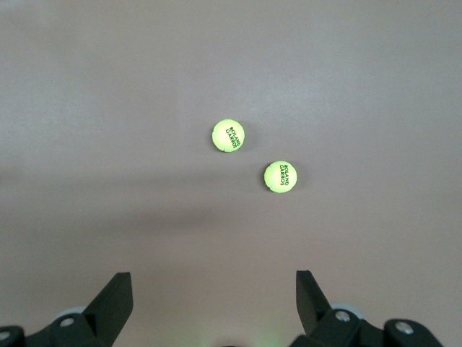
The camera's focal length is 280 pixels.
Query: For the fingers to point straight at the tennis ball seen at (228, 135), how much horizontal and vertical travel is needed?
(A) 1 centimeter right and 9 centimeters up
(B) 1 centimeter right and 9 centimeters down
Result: (A)
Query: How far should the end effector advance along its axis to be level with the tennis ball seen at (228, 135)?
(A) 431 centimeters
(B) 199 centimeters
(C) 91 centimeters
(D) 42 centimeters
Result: (D)
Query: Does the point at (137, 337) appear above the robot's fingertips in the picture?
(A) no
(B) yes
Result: (A)
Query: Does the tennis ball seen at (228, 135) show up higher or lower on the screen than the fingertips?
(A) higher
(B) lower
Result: (A)
